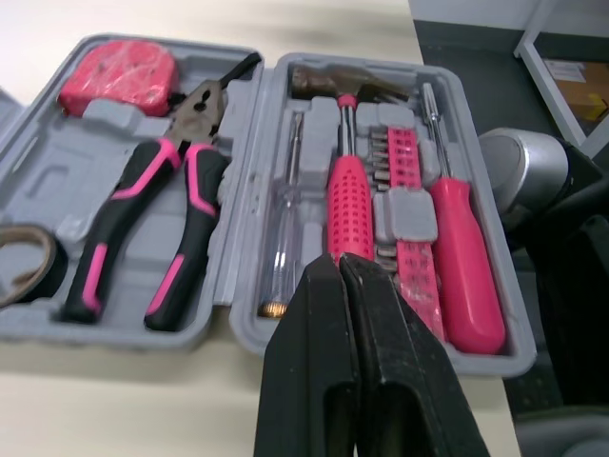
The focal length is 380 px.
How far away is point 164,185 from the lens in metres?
0.190

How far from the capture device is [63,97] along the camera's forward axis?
212mm

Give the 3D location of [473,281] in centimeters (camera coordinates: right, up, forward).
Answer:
(7.3, -2.3, 16.2)

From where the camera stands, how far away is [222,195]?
0.181 meters

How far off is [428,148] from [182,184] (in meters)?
0.136

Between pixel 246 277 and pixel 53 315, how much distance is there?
7.6 centimetres

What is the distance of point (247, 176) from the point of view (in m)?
0.185

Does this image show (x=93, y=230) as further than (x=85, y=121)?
No

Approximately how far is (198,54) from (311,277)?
0.217 meters

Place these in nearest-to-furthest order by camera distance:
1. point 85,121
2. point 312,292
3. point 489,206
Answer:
1. point 312,292
2. point 489,206
3. point 85,121

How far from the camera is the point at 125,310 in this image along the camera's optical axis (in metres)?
0.152

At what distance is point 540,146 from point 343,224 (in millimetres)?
233

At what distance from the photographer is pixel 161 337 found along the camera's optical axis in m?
0.140

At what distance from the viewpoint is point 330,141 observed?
0.678 feet

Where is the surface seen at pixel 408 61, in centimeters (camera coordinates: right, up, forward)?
(7.8, 12.6, 28.2)

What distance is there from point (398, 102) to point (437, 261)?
11.0 centimetres

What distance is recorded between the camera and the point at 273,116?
20.9 centimetres

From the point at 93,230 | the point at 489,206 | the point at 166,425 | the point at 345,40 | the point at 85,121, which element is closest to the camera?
the point at 166,425

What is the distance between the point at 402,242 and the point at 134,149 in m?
0.145

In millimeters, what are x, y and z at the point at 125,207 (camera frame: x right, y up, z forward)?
(-83, 10, 172)

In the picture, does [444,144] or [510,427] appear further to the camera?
[444,144]

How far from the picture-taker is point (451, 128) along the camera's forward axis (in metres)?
0.222

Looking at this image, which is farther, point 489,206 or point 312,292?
point 489,206
